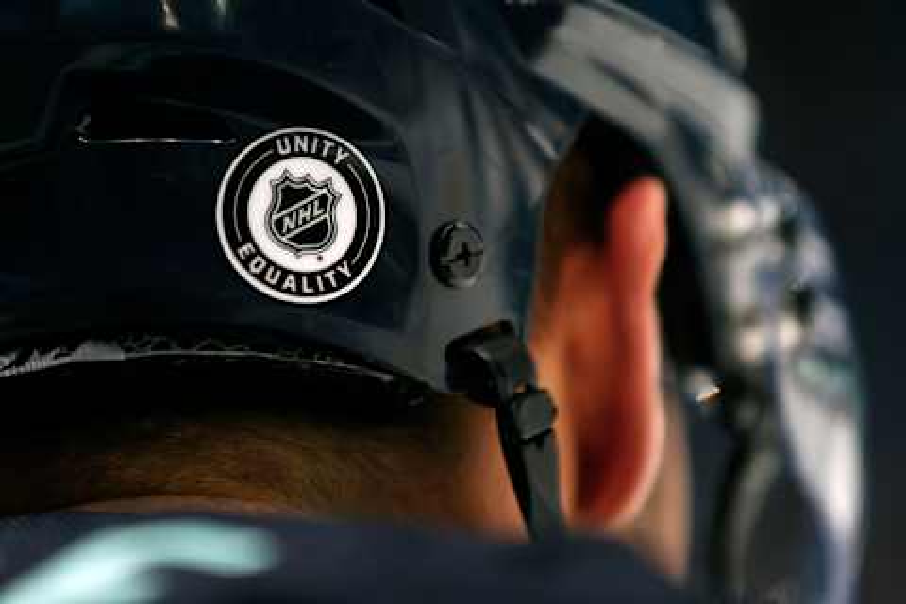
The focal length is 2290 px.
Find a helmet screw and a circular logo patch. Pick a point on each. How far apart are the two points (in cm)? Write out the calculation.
Helmet screw: at (457, 253), depth: about 43.8 cm
Circular logo patch: at (301, 216), depth: about 42.1 cm
Offset in the image plane: about 3.0 cm
Depth offset = 43.8 - 42.1 = 1.7 cm
Straight-line distance = sqrt(offset in the image plane^2 + depth offset^2) = sqrt(3.0^2 + 1.7^2) = 3.4 cm
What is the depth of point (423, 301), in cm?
43.6
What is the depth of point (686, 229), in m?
0.514
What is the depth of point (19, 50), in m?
0.409
